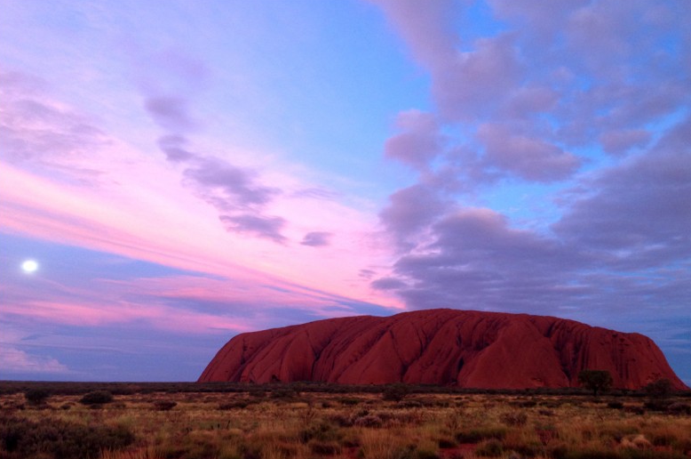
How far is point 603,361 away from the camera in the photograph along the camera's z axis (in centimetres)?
7381

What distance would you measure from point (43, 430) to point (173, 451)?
2987 millimetres

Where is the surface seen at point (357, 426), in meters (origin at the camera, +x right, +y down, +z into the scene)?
(0.41, 6.69, 16.47)

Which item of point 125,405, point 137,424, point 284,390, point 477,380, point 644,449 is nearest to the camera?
point 644,449

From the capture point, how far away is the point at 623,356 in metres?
75.2

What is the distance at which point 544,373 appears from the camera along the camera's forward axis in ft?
229

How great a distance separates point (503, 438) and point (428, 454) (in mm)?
3566

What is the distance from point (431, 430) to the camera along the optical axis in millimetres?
14875

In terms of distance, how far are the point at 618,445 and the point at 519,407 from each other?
16.4m

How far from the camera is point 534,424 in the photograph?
56.3 feet

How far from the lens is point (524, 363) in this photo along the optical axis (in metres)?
71.2

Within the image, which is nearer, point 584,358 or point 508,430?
point 508,430

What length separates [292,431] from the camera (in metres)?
14.2

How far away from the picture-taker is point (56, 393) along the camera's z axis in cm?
4413

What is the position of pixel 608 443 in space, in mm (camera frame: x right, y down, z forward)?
(6911, 5616, 12690)

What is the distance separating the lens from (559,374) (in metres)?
70.4

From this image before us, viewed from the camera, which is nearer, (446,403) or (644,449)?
(644,449)

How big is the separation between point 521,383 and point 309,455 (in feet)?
211

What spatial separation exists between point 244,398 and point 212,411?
10943mm

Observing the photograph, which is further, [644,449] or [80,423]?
[80,423]

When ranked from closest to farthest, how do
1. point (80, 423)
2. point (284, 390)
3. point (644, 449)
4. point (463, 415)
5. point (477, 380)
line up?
1. point (644, 449)
2. point (80, 423)
3. point (463, 415)
4. point (284, 390)
5. point (477, 380)

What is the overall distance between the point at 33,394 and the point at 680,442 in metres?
34.7

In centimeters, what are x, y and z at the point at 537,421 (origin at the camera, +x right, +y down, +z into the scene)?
(747, 745, 1882)
